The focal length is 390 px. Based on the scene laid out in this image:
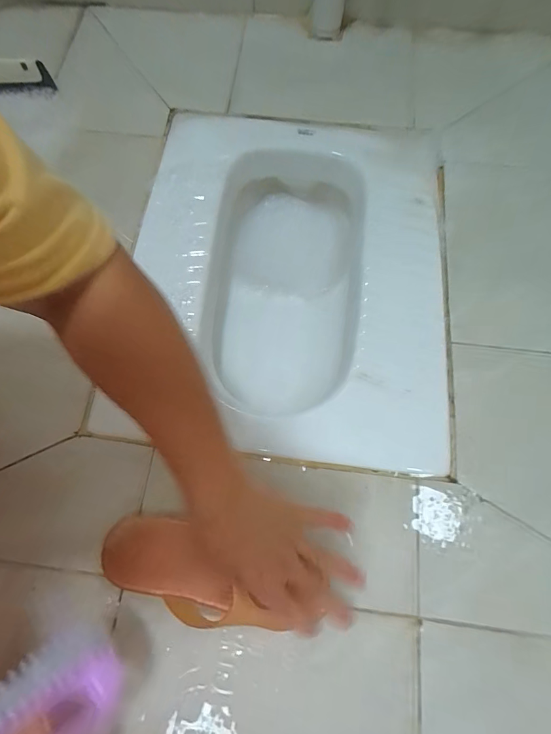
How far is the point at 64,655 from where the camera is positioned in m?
0.315

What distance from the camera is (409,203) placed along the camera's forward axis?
586mm

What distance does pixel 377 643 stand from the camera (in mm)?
399

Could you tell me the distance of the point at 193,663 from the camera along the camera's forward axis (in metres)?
0.389

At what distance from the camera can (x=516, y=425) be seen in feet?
1.558

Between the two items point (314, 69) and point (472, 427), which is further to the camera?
point (314, 69)

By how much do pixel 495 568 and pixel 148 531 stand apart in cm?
36.6

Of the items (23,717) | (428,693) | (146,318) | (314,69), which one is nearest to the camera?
(146,318)

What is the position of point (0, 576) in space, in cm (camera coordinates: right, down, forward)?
(-28.3, 21.3, 40.8)

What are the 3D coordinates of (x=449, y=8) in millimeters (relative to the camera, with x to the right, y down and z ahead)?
(274, -567, 589)

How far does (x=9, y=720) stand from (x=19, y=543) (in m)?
0.171

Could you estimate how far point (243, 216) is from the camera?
67.5 cm

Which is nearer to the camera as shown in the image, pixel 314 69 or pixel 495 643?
pixel 495 643

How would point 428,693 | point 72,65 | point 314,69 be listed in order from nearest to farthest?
point 428,693 < point 72,65 < point 314,69

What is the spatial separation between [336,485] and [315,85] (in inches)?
31.52

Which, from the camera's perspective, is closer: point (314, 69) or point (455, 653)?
point (455, 653)

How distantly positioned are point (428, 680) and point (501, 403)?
0.299 metres

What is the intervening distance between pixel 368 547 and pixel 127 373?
319 mm

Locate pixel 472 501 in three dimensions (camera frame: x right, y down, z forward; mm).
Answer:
(217, 147, 438)

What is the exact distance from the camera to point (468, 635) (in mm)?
399

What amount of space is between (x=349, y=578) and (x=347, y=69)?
2.960 feet

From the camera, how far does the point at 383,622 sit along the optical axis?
40.5cm

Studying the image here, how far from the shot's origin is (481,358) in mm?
491
